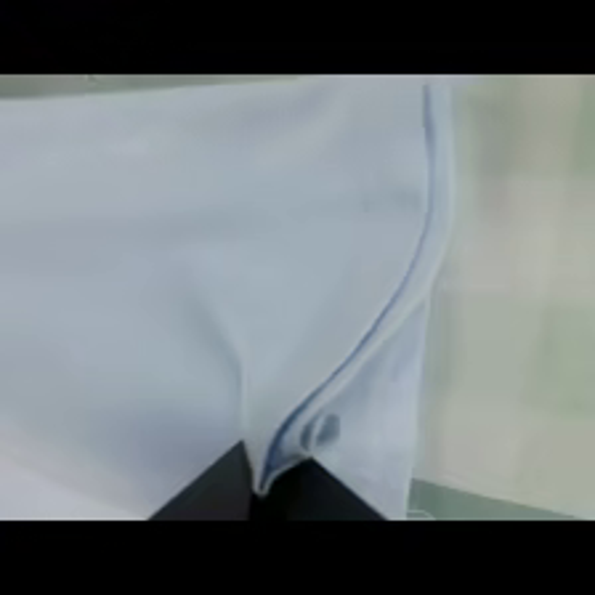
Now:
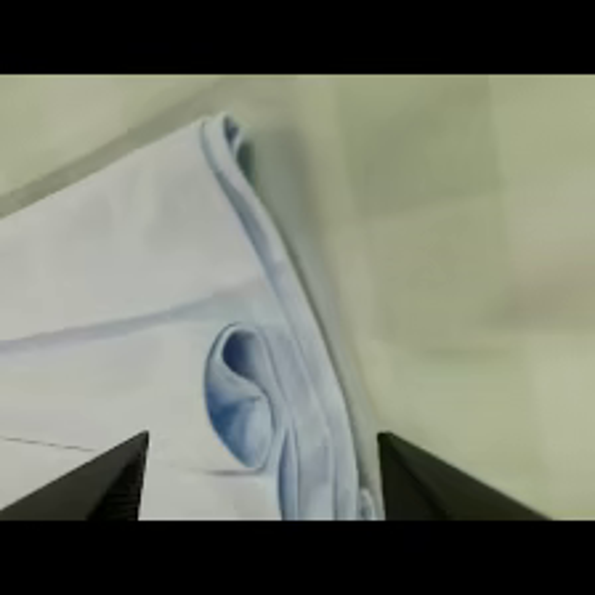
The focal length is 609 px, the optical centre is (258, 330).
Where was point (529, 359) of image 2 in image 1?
out of view
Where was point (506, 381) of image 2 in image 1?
out of view
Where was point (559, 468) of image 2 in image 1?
out of view
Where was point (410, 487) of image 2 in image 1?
on the gripper
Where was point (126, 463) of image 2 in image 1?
on the gripper
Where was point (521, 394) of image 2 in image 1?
out of view
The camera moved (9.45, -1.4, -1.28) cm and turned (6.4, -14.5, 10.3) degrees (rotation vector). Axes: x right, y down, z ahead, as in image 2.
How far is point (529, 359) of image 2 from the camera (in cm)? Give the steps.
Same point in image 1: out of view, so can't triangulate
Estimated depth ≈ 16.9 cm
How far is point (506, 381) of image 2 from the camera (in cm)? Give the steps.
Same point in image 1: out of view, so can't triangulate
Estimated depth ≈ 17.5 cm
